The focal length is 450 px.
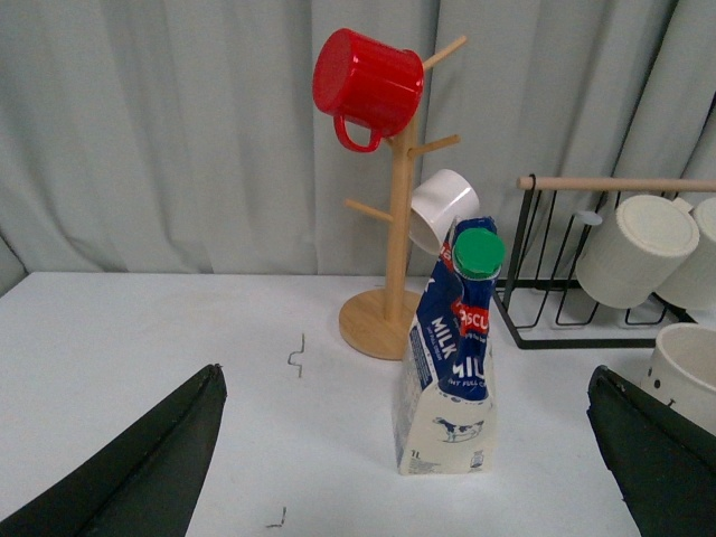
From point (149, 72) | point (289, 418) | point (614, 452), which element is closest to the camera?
point (614, 452)

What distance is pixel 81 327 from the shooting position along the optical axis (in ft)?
1.71

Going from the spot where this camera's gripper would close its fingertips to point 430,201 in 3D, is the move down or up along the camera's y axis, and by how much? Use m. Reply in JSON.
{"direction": "up", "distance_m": 0.096}

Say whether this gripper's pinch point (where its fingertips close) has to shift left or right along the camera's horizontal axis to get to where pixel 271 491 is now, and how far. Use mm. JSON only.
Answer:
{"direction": "left", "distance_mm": 77}

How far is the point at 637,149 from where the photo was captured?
1.676 feet

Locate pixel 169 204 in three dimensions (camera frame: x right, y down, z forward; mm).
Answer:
(-232, -87, 547)

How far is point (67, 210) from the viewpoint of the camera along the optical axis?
1.810ft

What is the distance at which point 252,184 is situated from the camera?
0.53 meters

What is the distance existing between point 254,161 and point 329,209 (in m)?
0.10

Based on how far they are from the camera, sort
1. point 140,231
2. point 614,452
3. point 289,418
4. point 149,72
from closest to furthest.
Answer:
point 614,452, point 289,418, point 149,72, point 140,231

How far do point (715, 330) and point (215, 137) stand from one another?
526mm

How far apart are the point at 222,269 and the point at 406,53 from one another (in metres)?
0.38

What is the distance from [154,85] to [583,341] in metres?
0.54

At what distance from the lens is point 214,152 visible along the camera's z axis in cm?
49.8

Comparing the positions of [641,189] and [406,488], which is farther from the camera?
[641,189]

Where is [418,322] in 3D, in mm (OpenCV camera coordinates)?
(49, 38, 361)

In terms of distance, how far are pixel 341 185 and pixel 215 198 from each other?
15.3 centimetres

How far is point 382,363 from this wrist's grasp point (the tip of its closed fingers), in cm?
38.5

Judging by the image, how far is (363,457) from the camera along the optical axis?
1.243 feet

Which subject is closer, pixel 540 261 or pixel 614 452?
pixel 614 452

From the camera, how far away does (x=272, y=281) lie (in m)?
0.61

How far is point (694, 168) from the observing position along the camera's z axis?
52.3 cm

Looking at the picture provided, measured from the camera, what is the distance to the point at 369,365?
476mm

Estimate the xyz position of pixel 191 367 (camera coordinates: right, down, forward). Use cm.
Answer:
(-17.5, 9.7, 46.8)

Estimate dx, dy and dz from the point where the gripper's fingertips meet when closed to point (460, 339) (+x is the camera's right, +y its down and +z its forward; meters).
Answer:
(0.058, 0.021, 0.190)

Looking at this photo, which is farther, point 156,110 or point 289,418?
point 156,110

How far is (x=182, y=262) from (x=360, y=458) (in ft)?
1.24
